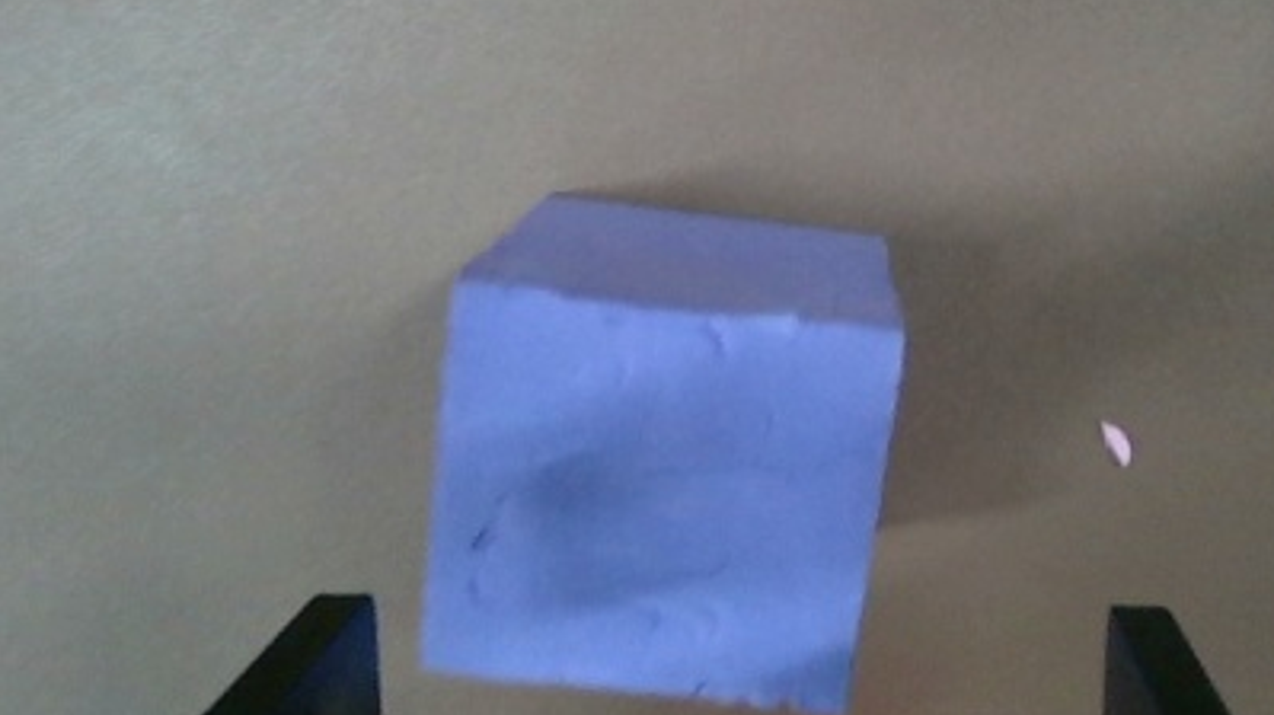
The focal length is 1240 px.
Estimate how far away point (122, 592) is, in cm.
23.9
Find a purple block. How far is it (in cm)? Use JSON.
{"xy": [665, 378], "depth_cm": 16.6}
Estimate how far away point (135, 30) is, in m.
0.217
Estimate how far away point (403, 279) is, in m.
0.227
